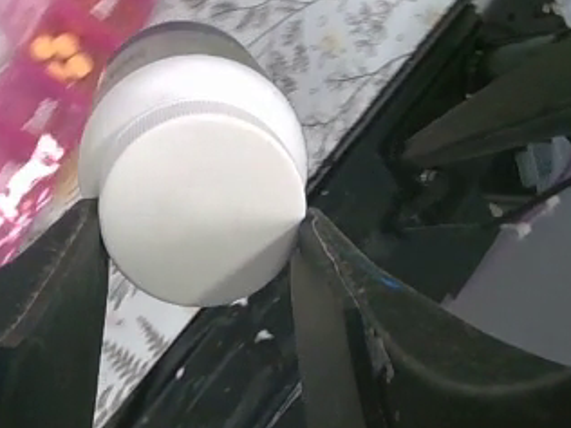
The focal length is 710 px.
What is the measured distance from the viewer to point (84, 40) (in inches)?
11.58

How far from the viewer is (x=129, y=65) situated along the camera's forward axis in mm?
150

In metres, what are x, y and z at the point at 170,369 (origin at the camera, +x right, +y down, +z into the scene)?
(-0.056, 0.075, 0.350)

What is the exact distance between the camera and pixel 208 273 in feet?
0.436

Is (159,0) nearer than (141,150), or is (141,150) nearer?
(141,150)

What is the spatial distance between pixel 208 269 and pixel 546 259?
1.475 feet

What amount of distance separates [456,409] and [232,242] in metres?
0.099

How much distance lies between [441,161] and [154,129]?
0.107m

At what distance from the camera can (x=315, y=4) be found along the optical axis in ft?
1.271

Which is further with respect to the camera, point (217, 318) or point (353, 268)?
point (217, 318)

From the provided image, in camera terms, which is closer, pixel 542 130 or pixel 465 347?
pixel 465 347

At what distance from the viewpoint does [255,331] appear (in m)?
0.085

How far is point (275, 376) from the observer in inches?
2.54

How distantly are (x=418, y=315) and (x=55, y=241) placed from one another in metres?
0.059

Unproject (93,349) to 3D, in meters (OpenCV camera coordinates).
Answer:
(-0.020, 0.014, 0.075)

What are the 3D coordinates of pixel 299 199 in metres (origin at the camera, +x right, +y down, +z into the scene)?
(0.002, -0.003, 0.133)

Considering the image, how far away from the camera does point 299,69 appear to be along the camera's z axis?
383 mm

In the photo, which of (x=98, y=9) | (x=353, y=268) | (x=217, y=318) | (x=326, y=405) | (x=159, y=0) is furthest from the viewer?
(x=217, y=318)

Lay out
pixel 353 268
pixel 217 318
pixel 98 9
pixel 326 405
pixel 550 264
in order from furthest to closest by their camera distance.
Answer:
pixel 550 264, pixel 217 318, pixel 98 9, pixel 353 268, pixel 326 405

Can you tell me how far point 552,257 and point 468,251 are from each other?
0.313 feet

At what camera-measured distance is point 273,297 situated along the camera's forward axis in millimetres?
96

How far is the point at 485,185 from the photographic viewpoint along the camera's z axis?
47.8 centimetres

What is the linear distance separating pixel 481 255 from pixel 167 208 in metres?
0.390
